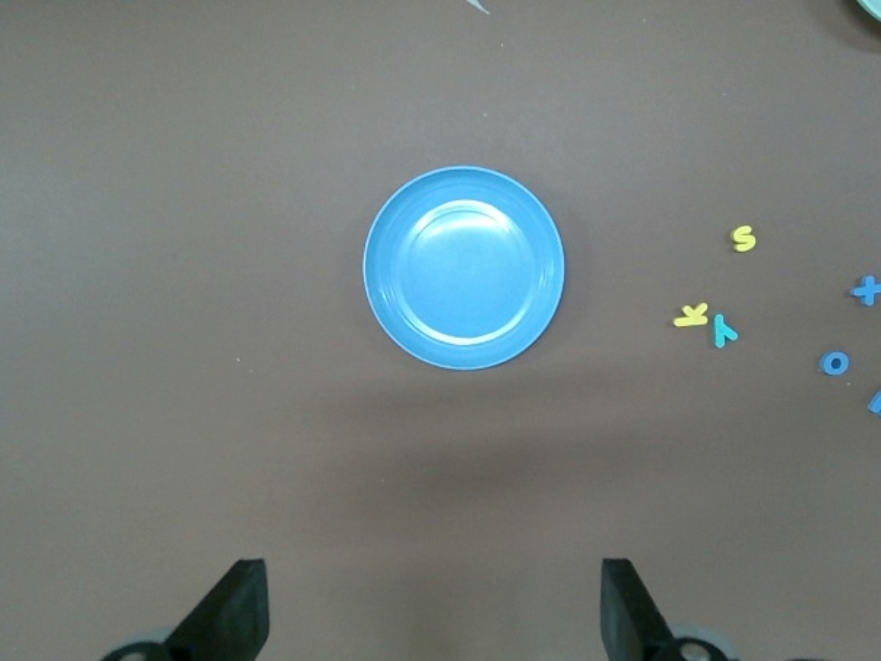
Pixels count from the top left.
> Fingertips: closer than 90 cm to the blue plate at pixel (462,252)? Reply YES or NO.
YES.
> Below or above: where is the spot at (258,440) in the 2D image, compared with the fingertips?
Above.
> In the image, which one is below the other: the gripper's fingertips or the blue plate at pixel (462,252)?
The gripper's fingertips.
